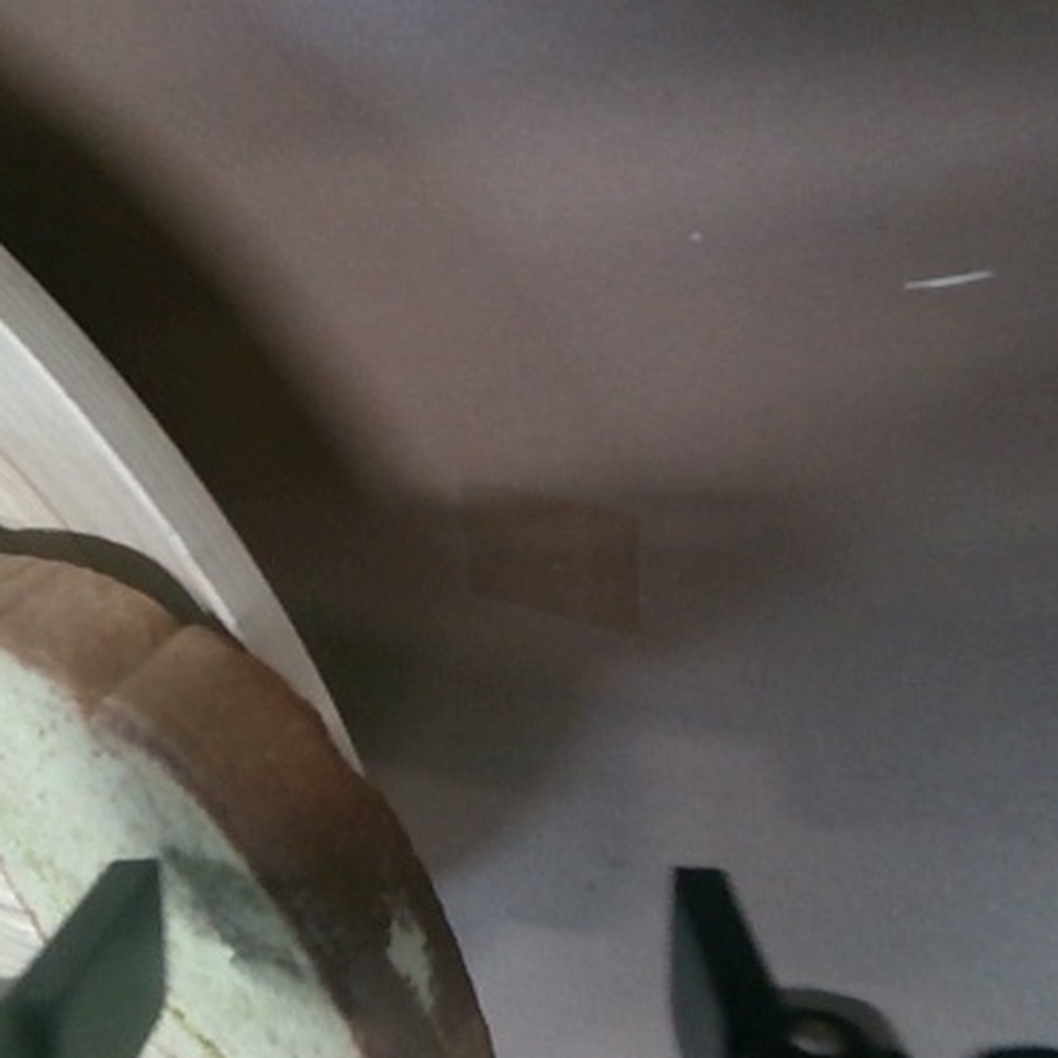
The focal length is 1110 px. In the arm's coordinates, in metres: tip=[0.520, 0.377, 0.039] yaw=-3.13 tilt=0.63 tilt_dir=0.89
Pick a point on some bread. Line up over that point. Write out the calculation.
Bread: at (104, 732)
Spot straight below the gripper: (424, 913)
Offset right in the image ≈ -0.039 m
Offset up in the image ≈ 0.035 m
Image right, in the arm's axes = (cos(yaw), sin(yaw)) = (cos(-3.13), sin(-3.13)) = (-1.000, -0.012)
Image up, in the arm's axes = (-sin(yaw), cos(yaw)) = (0.012, -1.000)
Move = offset right × image right + offset up × image up = -0.039 × (-1.000, -0.012) + 0.035 × (0.012, -1.000) = (0.039, -0.035) m
New position = tip + move = (0.520, 0.377) + (0.039, -0.035) = (0.559, 0.342) m
Length of the move = √(0.039² + (-0.035)²) = 0.052 m
Lined up to begin with (within 0.02 m)? 0.052 ≥ 0.02, so no
